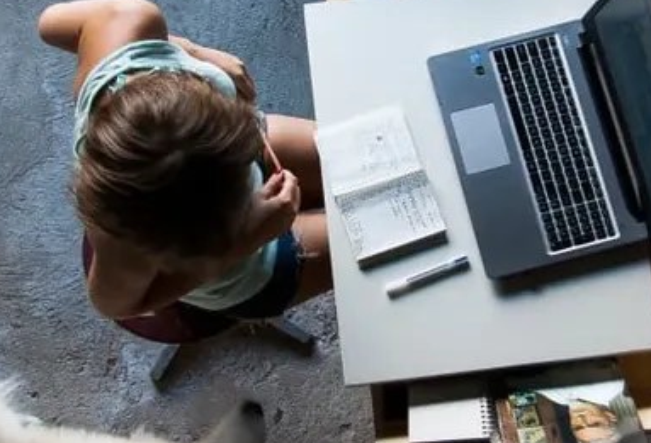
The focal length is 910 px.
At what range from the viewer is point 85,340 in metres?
2.20

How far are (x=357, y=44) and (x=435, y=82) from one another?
0.49ft

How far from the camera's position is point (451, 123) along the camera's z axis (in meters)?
1.49

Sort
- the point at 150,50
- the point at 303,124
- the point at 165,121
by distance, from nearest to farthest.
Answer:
the point at 165,121, the point at 150,50, the point at 303,124

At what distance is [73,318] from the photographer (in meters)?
2.21

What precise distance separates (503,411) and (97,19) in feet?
3.01

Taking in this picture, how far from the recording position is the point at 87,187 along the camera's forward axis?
1.18 metres

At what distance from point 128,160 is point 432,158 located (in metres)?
0.55

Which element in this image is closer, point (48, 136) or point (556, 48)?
point (556, 48)

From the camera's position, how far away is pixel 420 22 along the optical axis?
1.54 meters

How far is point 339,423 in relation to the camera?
6.97 feet

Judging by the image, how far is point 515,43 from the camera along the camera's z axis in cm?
150

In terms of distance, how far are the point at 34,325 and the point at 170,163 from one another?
4.04ft

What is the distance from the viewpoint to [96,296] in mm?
1447

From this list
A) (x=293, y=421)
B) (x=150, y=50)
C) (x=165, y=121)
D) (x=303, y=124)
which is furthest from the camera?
(x=293, y=421)

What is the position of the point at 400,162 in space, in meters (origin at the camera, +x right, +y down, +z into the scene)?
(0.12, -0.10, 1.48)

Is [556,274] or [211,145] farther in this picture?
[556,274]

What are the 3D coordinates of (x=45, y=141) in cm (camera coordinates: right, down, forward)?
(-69, -20, 228)

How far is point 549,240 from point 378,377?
1.13ft

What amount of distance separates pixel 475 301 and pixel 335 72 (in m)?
0.45

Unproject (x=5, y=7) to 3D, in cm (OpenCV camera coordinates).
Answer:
(-81, -55, 234)

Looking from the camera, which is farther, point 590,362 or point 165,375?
point 165,375

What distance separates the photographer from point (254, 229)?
4.47ft
